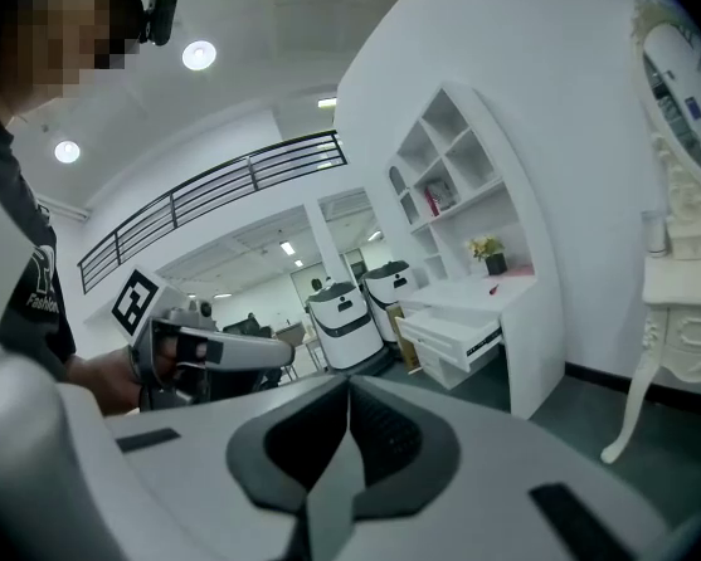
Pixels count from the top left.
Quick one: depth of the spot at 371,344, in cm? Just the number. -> 206.4
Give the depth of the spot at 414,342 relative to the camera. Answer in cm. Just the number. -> 105.3
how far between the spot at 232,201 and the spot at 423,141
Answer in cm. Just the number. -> 272.9
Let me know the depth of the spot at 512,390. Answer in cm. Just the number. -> 65.4
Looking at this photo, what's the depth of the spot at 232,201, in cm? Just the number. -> 257.2
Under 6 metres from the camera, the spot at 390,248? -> Yes.
